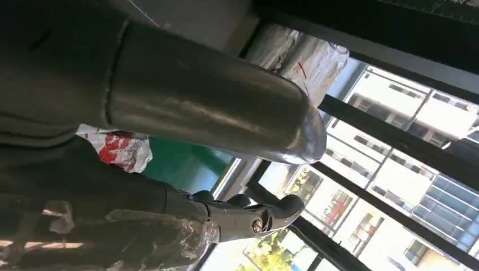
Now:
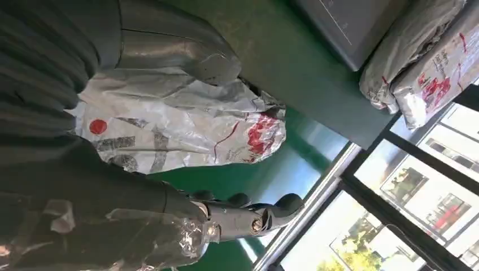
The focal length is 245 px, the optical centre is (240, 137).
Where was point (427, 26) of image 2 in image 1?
[271, 54]
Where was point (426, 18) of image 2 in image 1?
[269, 47]
